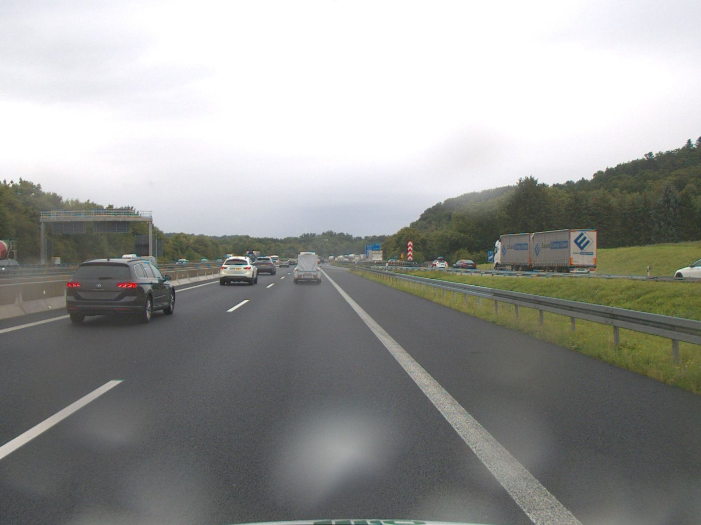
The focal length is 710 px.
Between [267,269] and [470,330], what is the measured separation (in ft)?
172

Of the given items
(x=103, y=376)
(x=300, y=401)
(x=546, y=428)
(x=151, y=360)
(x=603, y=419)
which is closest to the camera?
(x=546, y=428)

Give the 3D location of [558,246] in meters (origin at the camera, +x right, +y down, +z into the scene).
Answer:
(19.11, -1.45, 65.55)

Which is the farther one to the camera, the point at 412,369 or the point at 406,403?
the point at 412,369

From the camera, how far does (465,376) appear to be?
31.5ft

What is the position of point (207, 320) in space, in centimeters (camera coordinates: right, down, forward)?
(-355, 138, 1748)

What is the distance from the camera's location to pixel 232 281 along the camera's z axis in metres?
40.8

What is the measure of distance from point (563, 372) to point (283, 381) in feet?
12.7

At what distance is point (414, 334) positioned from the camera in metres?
14.9

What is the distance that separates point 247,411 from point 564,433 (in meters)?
3.05

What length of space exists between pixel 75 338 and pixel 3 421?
7.87 meters

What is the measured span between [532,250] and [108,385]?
217ft

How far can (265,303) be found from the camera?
24.4m

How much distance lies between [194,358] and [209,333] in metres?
4.00

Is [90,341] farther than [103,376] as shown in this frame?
Yes

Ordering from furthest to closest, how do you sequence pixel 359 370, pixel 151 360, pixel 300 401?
pixel 151 360
pixel 359 370
pixel 300 401

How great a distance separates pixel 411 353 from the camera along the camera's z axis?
11.7m

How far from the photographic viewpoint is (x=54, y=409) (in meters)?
7.12

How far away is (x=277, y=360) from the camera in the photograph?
10.8 meters

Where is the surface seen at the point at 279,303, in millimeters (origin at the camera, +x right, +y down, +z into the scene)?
(-2480, 1374, 24584)

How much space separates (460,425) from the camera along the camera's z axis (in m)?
6.69

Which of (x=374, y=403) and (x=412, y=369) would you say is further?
(x=412, y=369)

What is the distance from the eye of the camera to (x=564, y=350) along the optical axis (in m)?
12.3
